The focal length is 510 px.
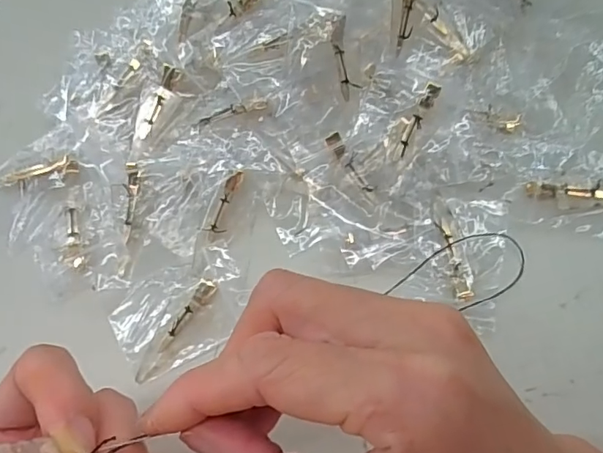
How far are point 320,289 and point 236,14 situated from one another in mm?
201

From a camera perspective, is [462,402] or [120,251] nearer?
[462,402]

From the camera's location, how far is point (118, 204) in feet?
0.90

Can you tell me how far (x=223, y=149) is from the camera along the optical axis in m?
0.27

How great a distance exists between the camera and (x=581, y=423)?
0.24 meters

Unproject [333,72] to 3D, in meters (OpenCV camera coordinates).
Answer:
(0.017, -0.081, 0.267)

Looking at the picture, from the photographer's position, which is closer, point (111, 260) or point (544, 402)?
point (544, 402)

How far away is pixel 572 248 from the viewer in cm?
26.2

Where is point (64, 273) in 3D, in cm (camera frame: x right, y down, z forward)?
(-12.6, 2.5, 26.9)

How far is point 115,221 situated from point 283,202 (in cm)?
9.1

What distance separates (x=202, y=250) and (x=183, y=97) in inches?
3.38

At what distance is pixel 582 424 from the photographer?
239 millimetres

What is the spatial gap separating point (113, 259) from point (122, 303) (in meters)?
0.02

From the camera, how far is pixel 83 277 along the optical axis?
0.878ft

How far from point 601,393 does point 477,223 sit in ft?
0.33

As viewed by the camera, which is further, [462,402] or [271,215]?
[271,215]

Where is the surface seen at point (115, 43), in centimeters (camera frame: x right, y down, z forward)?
(-10.7, -10.5, 29.0)

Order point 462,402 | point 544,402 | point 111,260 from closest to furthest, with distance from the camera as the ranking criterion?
point 462,402
point 544,402
point 111,260

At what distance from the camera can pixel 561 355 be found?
0.25 m

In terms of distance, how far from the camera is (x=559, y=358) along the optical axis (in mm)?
250

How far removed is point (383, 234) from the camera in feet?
0.87

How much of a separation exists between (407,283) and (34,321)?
0.19 metres

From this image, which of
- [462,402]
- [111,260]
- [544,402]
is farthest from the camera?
[111,260]
